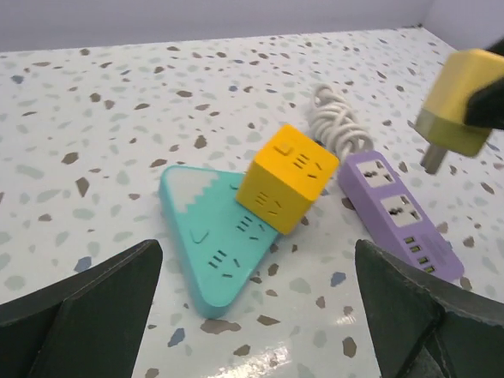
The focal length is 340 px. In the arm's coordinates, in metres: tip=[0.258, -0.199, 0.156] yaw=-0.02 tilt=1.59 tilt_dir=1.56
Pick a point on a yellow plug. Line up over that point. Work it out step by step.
Yellow plug: at (291, 169)
Going straight down, the gripper lands at: (240, 354)
Gap right in the picture ~ 0.028 m
Gap up in the picture ~ 0.109 m
Picture right, in the arm's axes = (cos(yaw), sin(yaw)) = (cos(-0.02), sin(-0.02)) = (1.000, -0.020)
Picture up, in the arm's axes = (-sin(yaw), cos(yaw)) = (0.020, 1.000)
Move = gap right * picture right + gap up * picture up = 0.028 * (1.000, -0.020) + 0.109 * (0.020, 1.000) = (0.030, 0.108) m
Goal = tip + move = (0.258, -0.199) + (0.030, 0.108) = (0.288, -0.091) m
Length of the move = sqrt(0.030**2 + 0.108**2) = 0.112 m
Already lined up (within 0.02 m)? 0.112 >= 0.02, so no
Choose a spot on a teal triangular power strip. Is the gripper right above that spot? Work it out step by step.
Teal triangular power strip: at (221, 241)
Going straight down, the gripper lands at: (240, 354)
Gap right in the picture ~ -0.023 m
Gap up in the picture ~ 0.076 m
Picture right, in the arm's axes = (cos(yaw), sin(yaw)) = (cos(-0.02), sin(-0.02)) = (1.000, -0.020)
Picture up, in the arm's axes = (-sin(yaw), cos(yaw)) = (0.020, 1.000)
Move = gap right * picture right + gap up * picture up = -0.023 * (1.000, -0.020) + 0.076 * (0.020, 1.000) = (-0.021, 0.076) m
Goal = tip + move = (0.258, -0.199) + (-0.021, 0.076) = (0.237, -0.123) m
Length of the move = sqrt((-0.021)**2 + 0.076**2) = 0.079 m
Lined up (within 0.02 m)? 0.079 >= 0.02, so no
